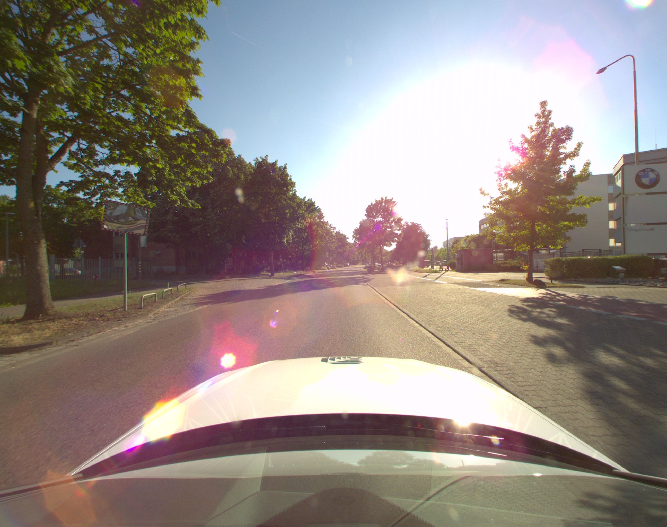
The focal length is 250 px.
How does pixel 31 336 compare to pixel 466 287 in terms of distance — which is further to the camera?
pixel 466 287

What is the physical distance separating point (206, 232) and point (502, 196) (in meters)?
27.3

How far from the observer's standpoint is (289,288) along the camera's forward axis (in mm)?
16341

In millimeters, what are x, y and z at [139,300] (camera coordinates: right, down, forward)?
(-8445, 1594, 10580)

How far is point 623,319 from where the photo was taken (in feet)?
18.8

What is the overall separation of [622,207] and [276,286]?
66.7 feet

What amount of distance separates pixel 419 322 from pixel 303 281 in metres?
17.1

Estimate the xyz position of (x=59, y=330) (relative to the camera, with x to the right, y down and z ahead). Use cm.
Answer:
(-652, 157, 584)

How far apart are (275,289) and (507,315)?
12504 millimetres

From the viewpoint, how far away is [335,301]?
33.1 ft

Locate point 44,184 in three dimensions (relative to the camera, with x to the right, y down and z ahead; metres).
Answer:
(-8.03, -2.08, 6.81)

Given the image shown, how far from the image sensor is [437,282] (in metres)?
16.6

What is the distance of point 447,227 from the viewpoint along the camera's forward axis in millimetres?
36093

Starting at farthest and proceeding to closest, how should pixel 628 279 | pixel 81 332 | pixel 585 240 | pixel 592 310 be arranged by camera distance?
1. pixel 585 240
2. pixel 628 279
3. pixel 592 310
4. pixel 81 332

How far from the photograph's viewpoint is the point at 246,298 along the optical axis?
11.9 meters

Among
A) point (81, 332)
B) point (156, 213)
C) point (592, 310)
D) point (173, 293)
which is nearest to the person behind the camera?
point (81, 332)

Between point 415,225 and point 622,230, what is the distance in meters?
47.0

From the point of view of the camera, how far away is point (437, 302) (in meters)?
9.24

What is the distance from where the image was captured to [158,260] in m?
39.4

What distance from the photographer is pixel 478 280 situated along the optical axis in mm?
16728

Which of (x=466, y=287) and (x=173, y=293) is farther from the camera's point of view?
(x=466, y=287)

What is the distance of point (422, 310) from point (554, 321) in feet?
10.3

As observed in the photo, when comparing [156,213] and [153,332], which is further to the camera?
[156,213]
